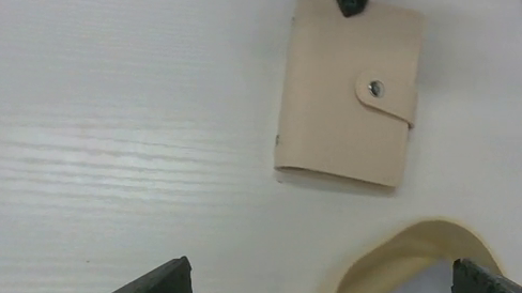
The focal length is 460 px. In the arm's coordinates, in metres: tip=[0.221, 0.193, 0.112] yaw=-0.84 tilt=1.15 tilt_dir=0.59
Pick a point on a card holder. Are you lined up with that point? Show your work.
Card holder: pixel (351, 96)
Going straight down, the gripper lands at: (264, 290)
Gap right in the picture ≈ 0.043 m
Gap up in the picture ≈ 0.108 m
Picture right, in the arm's axes = (cos(yaw), sin(yaw)) = (cos(-0.84), sin(-0.84)) = (0.667, -0.745)
Picture up, in the arm's axes = (-sin(yaw), cos(yaw)) = (0.745, 0.667)
Move = gap right × picture right + gap up × picture up = 0.043 × (0.667, -0.745) + 0.108 × (0.745, 0.667) = (0.109, 0.040) m
Goal = tip + move = (0.221, 0.193) + (0.109, 0.040) = (0.330, 0.233) m
Length of the move = √(0.109² + 0.040²) = 0.116 m
Lined up (within 0.02 m)? 0.116 ≥ 0.02, so no
